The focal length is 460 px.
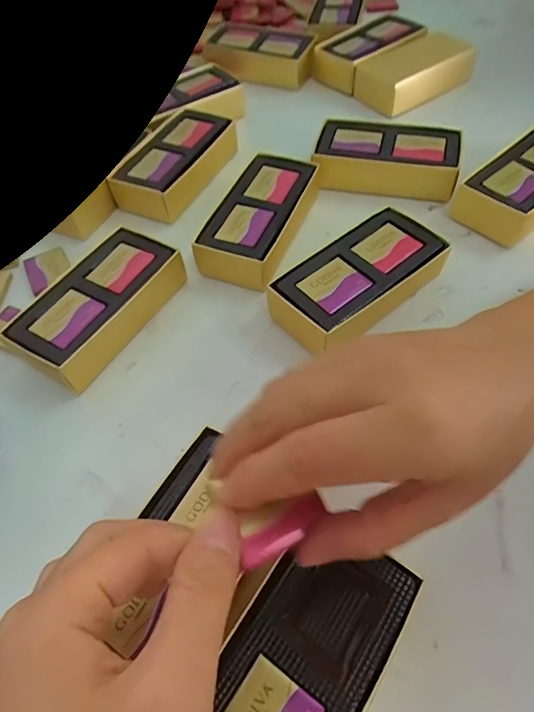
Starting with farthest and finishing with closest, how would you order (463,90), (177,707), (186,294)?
1. (463,90)
2. (186,294)
3. (177,707)

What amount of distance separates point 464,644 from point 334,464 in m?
0.145

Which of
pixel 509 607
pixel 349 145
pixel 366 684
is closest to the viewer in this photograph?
pixel 366 684

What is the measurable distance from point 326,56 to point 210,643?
20.42 inches

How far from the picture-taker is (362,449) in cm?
12.9

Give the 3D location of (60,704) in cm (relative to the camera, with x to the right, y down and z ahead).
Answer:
(-4.7, 8.0, 10.6)

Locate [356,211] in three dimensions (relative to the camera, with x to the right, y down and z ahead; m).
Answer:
(0.073, -0.117, 0.377)

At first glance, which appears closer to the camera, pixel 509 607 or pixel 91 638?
pixel 91 638

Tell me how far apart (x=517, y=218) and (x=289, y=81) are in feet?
0.964

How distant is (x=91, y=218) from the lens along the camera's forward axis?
0.381 metres

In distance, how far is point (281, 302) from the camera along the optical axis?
0.288m

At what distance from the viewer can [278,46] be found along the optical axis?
47.7 centimetres

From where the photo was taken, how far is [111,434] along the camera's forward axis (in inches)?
10.98

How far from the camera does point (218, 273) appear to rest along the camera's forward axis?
33.3 centimetres

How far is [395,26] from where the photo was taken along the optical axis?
20.22 inches

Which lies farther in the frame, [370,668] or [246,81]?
[246,81]

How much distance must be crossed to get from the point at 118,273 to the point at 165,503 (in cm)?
16.6

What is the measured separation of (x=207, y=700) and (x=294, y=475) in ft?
0.188

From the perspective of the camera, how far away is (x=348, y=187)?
385 mm

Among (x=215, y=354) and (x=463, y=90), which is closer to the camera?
(x=215, y=354)

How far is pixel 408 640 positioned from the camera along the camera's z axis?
0.211 metres

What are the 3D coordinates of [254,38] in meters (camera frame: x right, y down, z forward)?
(-0.013, -0.335, 0.489)

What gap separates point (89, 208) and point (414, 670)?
37.7 centimetres
